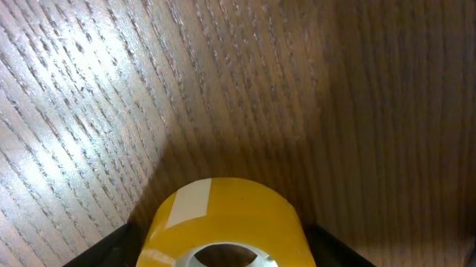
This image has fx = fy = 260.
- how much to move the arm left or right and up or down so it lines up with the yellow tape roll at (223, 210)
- 0.2 cm to the right / 2.7 cm up.
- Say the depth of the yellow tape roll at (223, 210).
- 6.8 cm.
